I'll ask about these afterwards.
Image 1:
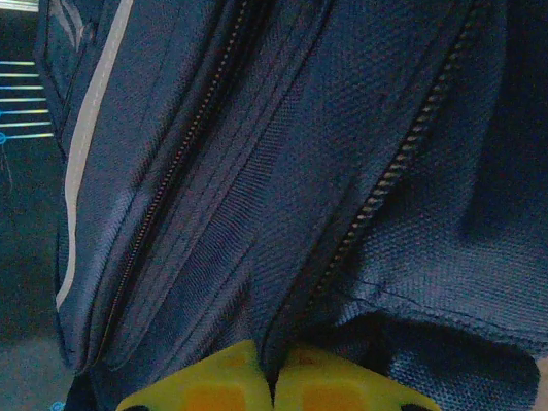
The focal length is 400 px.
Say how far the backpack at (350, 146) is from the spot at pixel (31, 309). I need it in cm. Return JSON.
{"estimate_cm": 68.3}
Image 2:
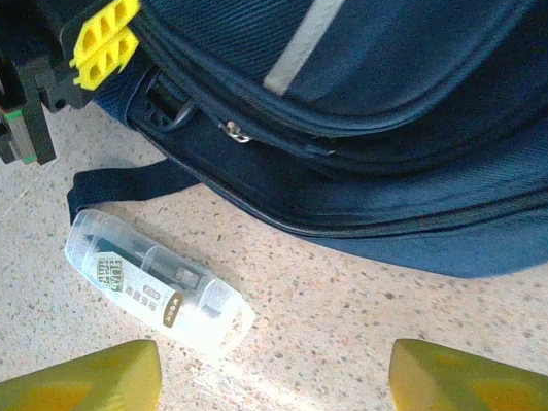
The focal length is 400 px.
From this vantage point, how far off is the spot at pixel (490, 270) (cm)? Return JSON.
{"estimate_cm": 18.3}
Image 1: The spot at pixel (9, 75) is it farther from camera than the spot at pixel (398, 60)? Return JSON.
{"estimate": true}
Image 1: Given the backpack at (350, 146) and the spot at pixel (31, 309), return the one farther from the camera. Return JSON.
{"estimate": "spot at pixel (31, 309)"}
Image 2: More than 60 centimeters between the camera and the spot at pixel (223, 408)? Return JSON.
{"estimate": false}
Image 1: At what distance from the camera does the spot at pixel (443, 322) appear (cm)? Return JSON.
{"estimate_cm": 8.3}
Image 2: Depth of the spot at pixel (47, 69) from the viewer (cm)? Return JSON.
{"estimate_cm": 16.1}
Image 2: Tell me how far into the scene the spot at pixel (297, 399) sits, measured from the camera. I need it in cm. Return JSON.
{"estimate_cm": 21.9}
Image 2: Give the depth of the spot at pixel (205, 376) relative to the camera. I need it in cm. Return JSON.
{"estimate_cm": 24.1}
